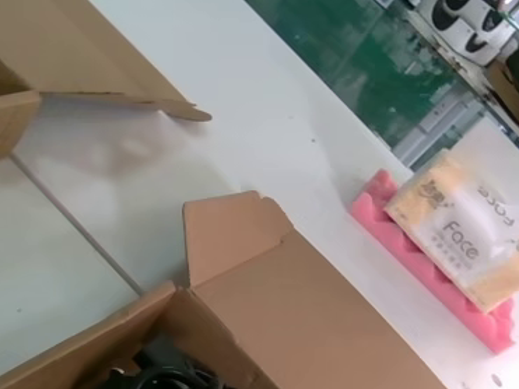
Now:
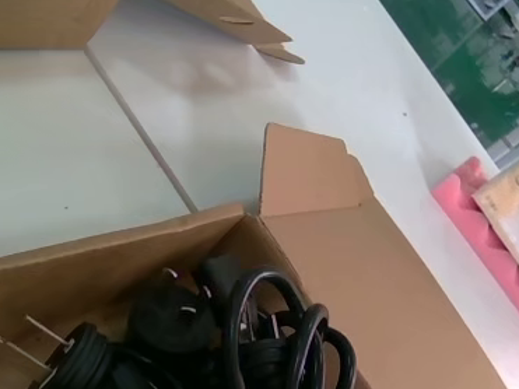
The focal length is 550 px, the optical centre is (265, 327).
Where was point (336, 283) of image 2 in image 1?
[267, 329]
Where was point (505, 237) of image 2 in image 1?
[419, 241]
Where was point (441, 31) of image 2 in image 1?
[346, 23]
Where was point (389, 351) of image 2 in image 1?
[323, 379]
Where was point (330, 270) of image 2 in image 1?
[260, 318]
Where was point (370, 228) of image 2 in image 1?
[293, 264]
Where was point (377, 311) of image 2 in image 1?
[307, 344]
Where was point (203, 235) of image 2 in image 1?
[144, 317]
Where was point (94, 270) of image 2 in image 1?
[56, 373]
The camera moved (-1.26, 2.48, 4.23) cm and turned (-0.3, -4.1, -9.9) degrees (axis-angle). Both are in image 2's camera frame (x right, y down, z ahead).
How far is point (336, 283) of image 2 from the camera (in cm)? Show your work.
In image 1: (267, 329)
Lens distortion: small
Corrected for the turn = (267, 329) rotated by (0.3, 4.1, 9.9) degrees = (306, 330)
Disparity in y = 330 - 283 = 47 px
Pixels from centre = 330 - 327 = 3 px
Depth = (focal length * move down - pixels from centre * move ahead) / disparity = (550 * 2.48 - 3 * 4.23) / 47 = (1364 - 12.69) / 47 = 1351.31 / 47 = 28.8 cm
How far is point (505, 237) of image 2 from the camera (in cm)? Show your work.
In image 1: (419, 241)
Lens distortion: small
Corrected for the turn = (419, 241) rotated by (0.3, 4.1, 9.9) degrees = (476, 268)
Disparity in y = 268 - 237 = 31 px
Pixels from centre = 268 - 327 = -59 px
Depth = (focal length * move down - pixels from centre * move ahead) / disparity = (550 * 2.48 - (-59) * 4.23) / 31 = (1364 - (-249.57)) / 31 = 1613.57 / 31 = 52.1 cm
